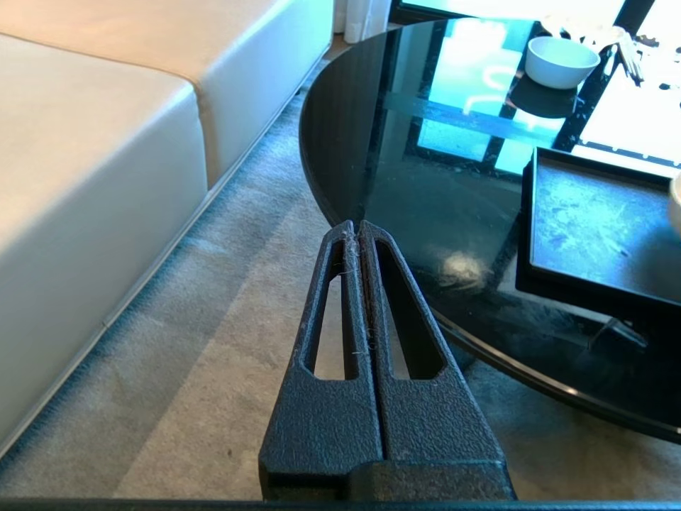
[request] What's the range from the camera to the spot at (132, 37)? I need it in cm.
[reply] about 92 cm
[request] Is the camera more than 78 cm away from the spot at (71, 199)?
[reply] no
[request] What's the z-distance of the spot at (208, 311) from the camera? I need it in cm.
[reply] about 98 cm
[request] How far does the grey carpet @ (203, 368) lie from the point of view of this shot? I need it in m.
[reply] about 0.89 m
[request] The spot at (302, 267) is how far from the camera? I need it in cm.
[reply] about 108 cm
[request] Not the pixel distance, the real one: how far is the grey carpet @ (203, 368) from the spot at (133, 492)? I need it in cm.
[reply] about 24 cm
